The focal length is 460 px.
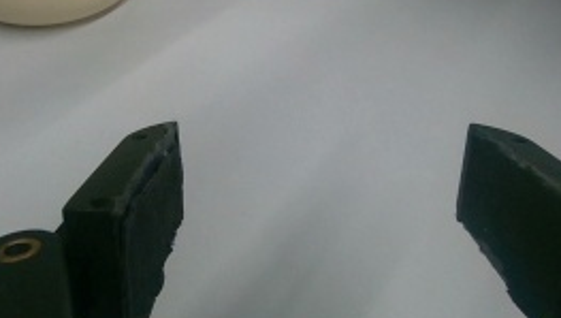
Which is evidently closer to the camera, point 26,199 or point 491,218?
point 491,218

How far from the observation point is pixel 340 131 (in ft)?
0.698

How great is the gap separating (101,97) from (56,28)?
0.048 meters

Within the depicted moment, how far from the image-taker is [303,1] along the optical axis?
0.256m

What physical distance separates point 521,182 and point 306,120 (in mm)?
137

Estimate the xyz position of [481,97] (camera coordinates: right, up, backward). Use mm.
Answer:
(104, 32, -238)

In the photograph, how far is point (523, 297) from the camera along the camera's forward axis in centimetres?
8.1

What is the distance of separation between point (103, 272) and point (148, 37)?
17.6 centimetres

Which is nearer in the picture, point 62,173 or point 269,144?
point 62,173

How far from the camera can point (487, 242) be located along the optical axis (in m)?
0.092

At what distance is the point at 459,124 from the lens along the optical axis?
8.87 inches

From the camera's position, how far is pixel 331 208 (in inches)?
7.54

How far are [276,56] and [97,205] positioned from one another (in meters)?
0.172

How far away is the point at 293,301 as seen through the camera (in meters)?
0.170

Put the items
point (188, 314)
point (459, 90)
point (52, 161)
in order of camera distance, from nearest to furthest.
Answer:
point (188, 314)
point (52, 161)
point (459, 90)

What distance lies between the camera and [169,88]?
211 millimetres

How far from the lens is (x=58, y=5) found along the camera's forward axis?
204mm

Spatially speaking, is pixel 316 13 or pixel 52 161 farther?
pixel 316 13

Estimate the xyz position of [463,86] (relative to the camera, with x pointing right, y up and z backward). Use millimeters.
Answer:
(96, 38, -240)

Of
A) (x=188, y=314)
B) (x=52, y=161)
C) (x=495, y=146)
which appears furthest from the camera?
(x=52, y=161)

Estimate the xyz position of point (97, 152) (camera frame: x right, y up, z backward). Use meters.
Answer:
(-0.074, 0.003, -0.188)

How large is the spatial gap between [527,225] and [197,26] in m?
0.193
